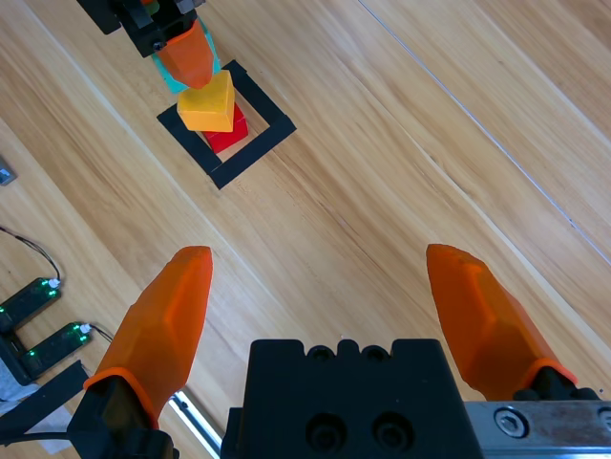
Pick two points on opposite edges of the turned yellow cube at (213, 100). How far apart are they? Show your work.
Physical size ≈ 4.6 cm
Edge pixels: (178, 100), (234, 100)
Size in the image = 234 − 178 = 56 px
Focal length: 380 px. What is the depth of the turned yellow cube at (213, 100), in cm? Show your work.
Distance = focal length × physical size ÷ size in the image = 380 × 4.6 ÷ 56 = 31.2 cm
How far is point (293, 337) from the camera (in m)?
0.359
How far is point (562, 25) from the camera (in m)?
0.424
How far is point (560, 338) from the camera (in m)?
0.372
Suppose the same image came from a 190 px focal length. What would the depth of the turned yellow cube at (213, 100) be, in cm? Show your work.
Distance = focal length × physical size ÷ size in the image = 190 × 4.6 ÷ 56 = 15.6 cm
